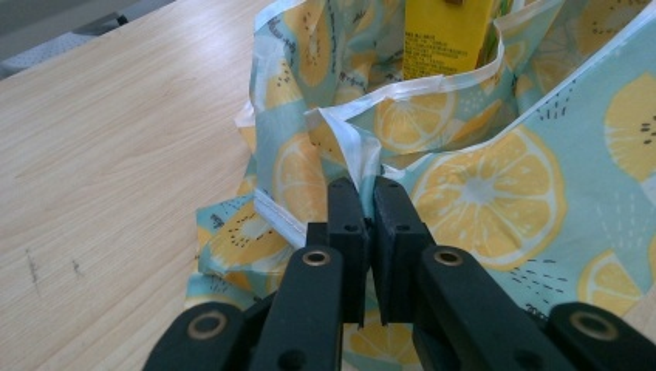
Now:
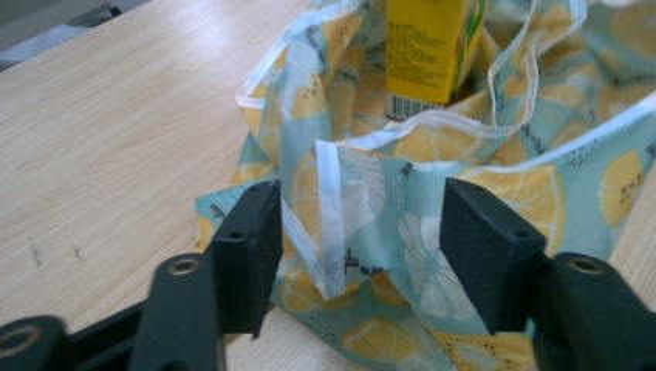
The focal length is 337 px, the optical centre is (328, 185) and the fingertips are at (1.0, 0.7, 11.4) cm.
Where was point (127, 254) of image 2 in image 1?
[129, 269]
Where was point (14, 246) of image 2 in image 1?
[10, 259]
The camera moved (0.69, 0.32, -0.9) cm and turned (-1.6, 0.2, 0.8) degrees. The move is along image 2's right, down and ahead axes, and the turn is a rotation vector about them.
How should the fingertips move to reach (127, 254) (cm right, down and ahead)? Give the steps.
Same point in image 1: (129, 269)
Lens distortion: small
With the camera's turn undone = (129, 269) rotated by (1.6, -0.2, -0.8) degrees = (130, 262)
Shift in y = 262 - 254 = 8 px, too small to triangulate
Depth by eye ~ 20.0 cm
Right of the camera = (x - centre x) * depth / focal length = (127 - 328) * 20.0 / 337 = -11.9 cm
Down from the camera = (y - centre y) * depth / focal length = (254 - 185) * 20.0 / 337 = 4.1 cm
From the fingertips = (right, down, depth) - fingertips = (-11.9, 4.1, 20.0) - (1.0, 0.7, 11.4) = (-12.9, 3.4, 8.6) cm
Between the fingers? no
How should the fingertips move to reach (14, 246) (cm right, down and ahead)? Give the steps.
Same point in image 1: (10, 259)
Lens distortion: small
With the camera's turn undone = (10, 259) rotated by (1.6, -0.2, -0.8) degrees = (11, 254)
Shift in y = 254 - 246 = 8 px, too small to triangulate
Depth by eye ~ 21.5 cm
Right of the camera ~ -20.2 cm
Down from the camera ~ 3.9 cm
From the fingertips = (right, down, depth) - fingertips = (-20.2, 3.9, 21.5) - (1.0, 0.7, 11.4) = (-21.2, 3.2, 10.1) cm
Between the fingers? no
